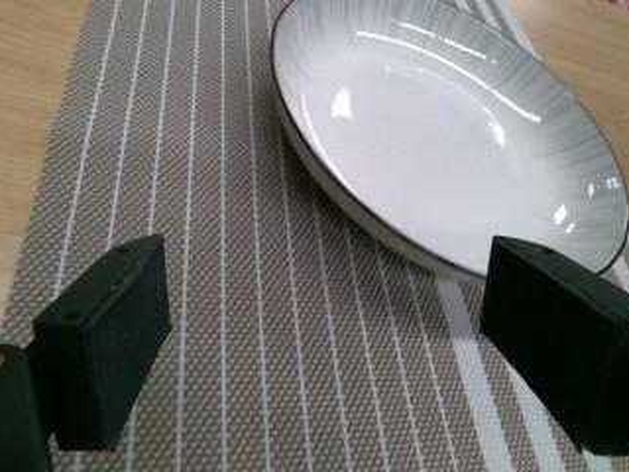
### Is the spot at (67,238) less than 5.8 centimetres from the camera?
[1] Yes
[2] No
2

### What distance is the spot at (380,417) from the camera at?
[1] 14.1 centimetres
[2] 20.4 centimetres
1

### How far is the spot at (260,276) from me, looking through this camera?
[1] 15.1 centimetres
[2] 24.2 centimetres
1

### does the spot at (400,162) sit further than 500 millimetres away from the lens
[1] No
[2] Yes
1

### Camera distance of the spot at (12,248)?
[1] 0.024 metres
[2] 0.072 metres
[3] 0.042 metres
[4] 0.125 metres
4

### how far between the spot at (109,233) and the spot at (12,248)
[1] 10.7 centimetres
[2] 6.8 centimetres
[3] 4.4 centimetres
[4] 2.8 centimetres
4

